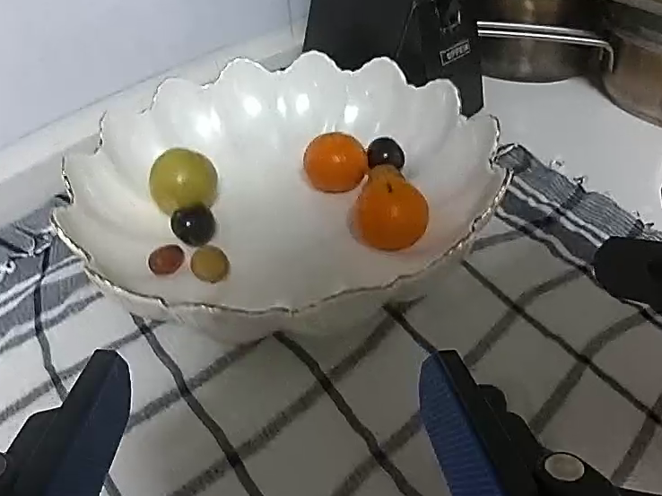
Input: Do you know how wide the green fruit at 183,177 is?
Output: Looks like 4.6 cm.
Input: How far from the camera would you say the green fruit at 183,177 is?
Output: It's 36.9 cm away.
